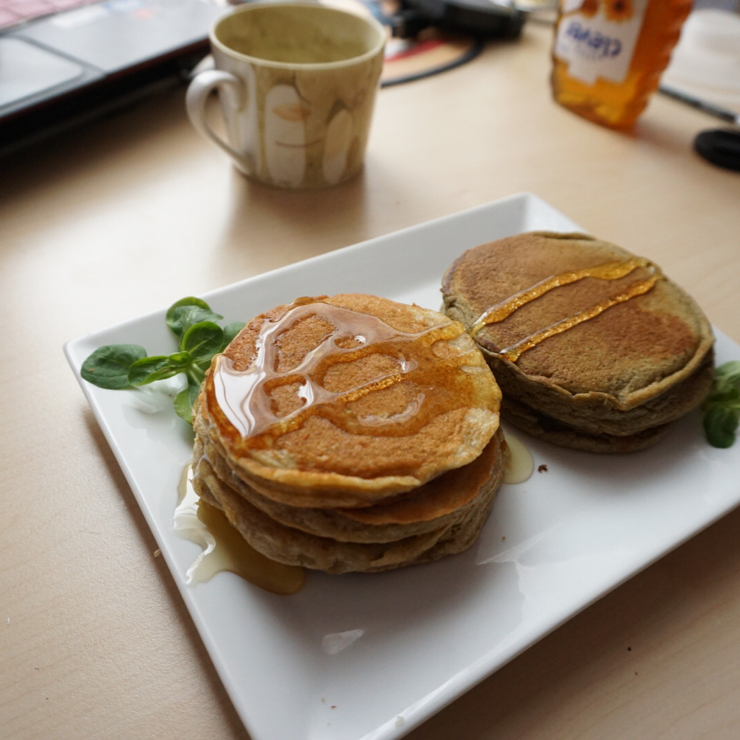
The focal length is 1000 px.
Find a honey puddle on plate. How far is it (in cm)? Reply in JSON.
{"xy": [227, 545], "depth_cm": 32.3}
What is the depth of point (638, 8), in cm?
50.1
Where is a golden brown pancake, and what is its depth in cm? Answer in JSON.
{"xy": [351, 434], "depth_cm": 31.9}
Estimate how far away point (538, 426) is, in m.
0.366
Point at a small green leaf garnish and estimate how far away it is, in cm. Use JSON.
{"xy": [163, 366], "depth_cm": 36.1}
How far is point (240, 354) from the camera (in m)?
0.341
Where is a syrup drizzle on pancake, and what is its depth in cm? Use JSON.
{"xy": [373, 338], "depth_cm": 34.9}
